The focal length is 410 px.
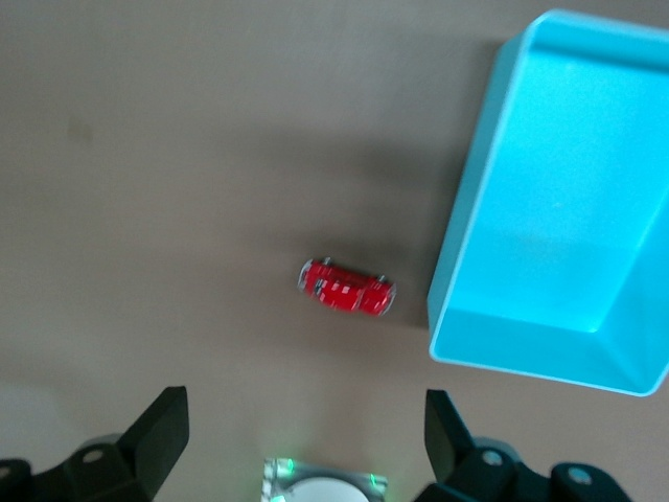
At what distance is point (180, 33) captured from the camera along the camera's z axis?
0.406m

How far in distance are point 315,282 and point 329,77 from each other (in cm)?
22.3

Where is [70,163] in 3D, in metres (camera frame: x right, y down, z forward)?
(-0.311, -0.104, 0.467)

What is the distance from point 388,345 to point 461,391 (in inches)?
4.98

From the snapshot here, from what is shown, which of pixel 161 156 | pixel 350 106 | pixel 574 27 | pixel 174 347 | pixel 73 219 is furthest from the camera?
pixel 174 347

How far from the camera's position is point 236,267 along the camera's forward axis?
50.5 centimetres

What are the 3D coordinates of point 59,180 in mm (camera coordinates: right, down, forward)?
(-330, -86, 476)

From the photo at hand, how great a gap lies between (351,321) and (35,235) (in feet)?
1.370

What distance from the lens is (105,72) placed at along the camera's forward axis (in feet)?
1.395

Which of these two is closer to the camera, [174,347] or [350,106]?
[350,106]

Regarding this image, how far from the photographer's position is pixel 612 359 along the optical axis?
46.0 cm

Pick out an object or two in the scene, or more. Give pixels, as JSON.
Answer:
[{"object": "box", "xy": [465, 263]}]

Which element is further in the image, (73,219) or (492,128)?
(73,219)

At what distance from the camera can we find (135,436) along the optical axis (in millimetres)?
116

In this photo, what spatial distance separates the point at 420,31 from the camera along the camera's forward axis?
0.390 m

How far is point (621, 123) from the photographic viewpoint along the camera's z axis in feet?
1.343

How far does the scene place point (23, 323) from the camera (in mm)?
564

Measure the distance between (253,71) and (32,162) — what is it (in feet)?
0.945
